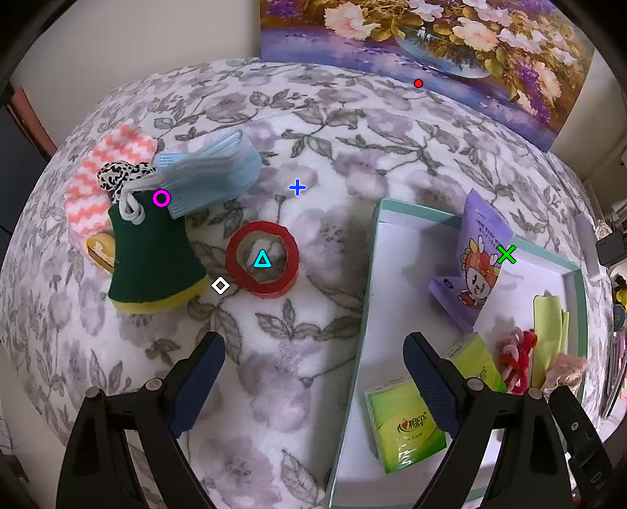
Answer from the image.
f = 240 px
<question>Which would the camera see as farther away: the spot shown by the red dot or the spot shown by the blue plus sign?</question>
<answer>The spot shown by the red dot lies farther out.</answer>
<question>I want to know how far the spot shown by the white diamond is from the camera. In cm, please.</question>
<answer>Roughly 17.6cm from the viewpoint.</answer>
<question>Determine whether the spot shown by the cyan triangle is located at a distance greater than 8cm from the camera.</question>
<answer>Yep.</answer>
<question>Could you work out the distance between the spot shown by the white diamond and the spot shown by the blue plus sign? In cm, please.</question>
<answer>About 10.7cm apart.</answer>
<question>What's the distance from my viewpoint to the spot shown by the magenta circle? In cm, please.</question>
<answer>Depth: 16.2cm.</answer>
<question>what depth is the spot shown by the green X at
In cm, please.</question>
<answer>Roughly 18.4cm.</answer>
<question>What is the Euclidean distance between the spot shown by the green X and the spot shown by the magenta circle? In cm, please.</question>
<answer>Estimated: 32.2cm.</answer>
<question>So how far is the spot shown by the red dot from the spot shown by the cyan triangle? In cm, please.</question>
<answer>approx 38.9cm</answer>
